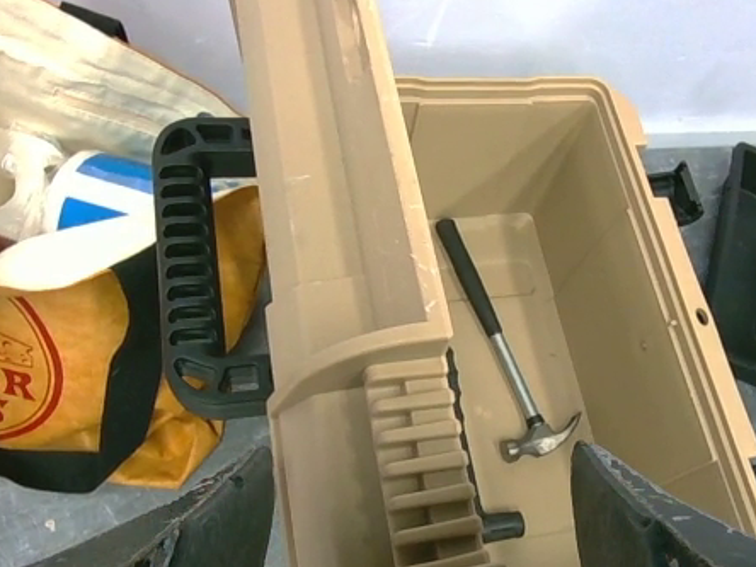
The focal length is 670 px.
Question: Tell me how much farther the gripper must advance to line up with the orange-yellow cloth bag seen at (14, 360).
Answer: 198 mm

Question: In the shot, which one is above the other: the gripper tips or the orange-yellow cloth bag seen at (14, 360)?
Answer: the orange-yellow cloth bag seen at (14, 360)

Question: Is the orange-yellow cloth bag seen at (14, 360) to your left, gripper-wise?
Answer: yep

